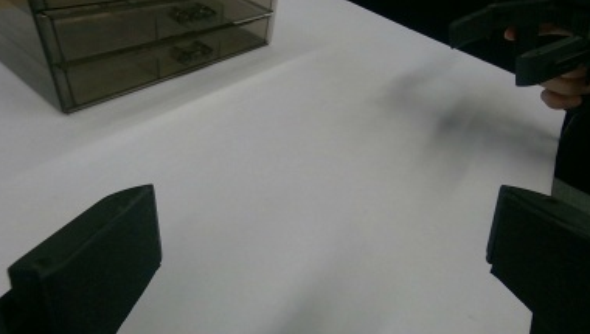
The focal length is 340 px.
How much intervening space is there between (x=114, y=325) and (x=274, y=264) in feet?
0.44

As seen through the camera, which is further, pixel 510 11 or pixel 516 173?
pixel 516 173

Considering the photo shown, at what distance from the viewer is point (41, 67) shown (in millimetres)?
222

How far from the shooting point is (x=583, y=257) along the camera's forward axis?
0.207ft

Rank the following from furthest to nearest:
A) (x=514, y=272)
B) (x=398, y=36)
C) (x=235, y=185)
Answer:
(x=398, y=36) > (x=235, y=185) > (x=514, y=272)

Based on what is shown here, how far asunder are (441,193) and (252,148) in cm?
15.9

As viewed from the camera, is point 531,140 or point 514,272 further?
point 531,140

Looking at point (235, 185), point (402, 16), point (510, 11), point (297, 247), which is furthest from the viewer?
point (402, 16)

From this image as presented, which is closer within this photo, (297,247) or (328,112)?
(297,247)

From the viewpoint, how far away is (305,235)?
0.712 feet

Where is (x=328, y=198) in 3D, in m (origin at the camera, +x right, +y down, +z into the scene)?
(0.024, 0.023, 0.245)

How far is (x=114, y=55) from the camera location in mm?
247

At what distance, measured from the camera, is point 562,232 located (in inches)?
2.62

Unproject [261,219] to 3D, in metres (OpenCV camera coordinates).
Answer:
(-0.022, 0.034, 0.218)

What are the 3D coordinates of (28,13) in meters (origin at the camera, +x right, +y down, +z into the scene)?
(-0.154, -0.089, 0.195)

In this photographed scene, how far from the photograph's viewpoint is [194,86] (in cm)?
30.6

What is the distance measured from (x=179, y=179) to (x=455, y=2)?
53.4 cm

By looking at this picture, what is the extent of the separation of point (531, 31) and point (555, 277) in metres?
0.31

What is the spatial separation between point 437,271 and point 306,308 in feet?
0.31

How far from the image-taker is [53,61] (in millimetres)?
215

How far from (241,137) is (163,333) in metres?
0.15

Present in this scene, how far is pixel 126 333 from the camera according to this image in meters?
0.15

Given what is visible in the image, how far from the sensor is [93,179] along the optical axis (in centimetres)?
21.0
